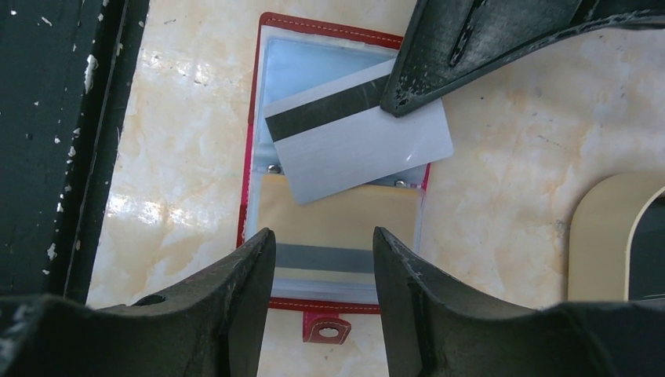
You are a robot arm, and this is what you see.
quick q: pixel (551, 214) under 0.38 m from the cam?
Yes
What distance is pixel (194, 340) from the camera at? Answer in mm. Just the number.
61
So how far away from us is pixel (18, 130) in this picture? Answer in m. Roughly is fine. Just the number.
0.17
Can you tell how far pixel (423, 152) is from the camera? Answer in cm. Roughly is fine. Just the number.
17
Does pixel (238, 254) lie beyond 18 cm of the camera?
No
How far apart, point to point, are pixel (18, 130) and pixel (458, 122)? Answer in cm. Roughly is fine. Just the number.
23
